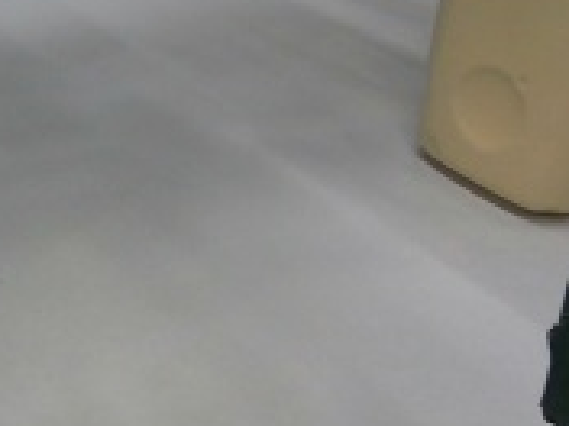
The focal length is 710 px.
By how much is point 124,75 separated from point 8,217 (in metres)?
0.136

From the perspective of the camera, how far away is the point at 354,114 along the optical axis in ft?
1.206

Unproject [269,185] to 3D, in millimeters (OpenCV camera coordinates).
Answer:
(-8, -12, 316)

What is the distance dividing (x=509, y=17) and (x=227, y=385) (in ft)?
0.537

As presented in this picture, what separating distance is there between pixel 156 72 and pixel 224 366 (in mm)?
219

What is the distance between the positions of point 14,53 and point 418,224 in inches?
10.57

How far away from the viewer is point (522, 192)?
0.967 feet

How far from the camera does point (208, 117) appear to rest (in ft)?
1.188

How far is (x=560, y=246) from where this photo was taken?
0.951 ft

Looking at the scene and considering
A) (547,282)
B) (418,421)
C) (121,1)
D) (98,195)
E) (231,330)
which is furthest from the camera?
(121,1)

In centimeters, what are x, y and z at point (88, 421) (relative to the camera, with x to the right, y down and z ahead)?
(-6.1, 6.5, 21.1)

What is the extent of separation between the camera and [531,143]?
281 mm

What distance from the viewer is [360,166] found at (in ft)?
1.084

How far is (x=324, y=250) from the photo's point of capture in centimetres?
28.3

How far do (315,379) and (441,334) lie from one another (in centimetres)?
4.9

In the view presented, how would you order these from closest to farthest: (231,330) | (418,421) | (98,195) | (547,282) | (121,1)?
(418,421), (231,330), (547,282), (98,195), (121,1)

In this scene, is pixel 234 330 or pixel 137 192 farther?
pixel 137 192

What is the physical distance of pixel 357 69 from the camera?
0.407 metres

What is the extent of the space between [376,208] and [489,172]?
0.047 m

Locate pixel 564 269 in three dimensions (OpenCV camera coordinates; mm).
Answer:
(103, 22, 280)

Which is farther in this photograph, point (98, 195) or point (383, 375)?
point (98, 195)

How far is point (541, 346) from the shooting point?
24.7cm
